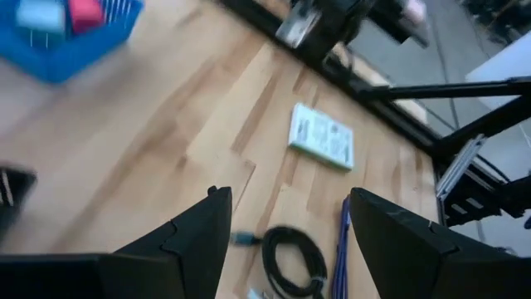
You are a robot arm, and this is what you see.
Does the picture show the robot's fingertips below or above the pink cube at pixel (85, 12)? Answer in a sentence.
In the picture, the robot's fingertips are below the pink cube at pixel (85, 12).
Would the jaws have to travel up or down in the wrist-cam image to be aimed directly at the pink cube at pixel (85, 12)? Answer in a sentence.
In the gripper's camera frame, the direction toward the pink cube at pixel (85, 12) is up.
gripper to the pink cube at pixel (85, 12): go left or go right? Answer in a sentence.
The lateral correction needed for the pink cube at pixel (85, 12) is to the left.
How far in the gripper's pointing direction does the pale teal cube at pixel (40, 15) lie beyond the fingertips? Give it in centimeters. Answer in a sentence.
Measured along the approach axis, the fingertips are short of the pale teal cube at pixel (40, 15) by 22.3 cm.
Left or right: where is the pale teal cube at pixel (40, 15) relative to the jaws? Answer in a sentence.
The pale teal cube at pixel (40, 15) is positioned to the gripper's left.
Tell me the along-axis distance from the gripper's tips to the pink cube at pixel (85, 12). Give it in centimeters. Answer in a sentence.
Measured along the approach axis, the fingertips are short of the pink cube at pixel (85, 12) by 25.1 cm.
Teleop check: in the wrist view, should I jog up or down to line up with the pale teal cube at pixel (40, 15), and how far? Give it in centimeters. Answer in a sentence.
Measured in the wrist cam image, the pale teal cube at pixel (40, 15)'s vertical distance from the end effector's aim line is 9.6 cm up.
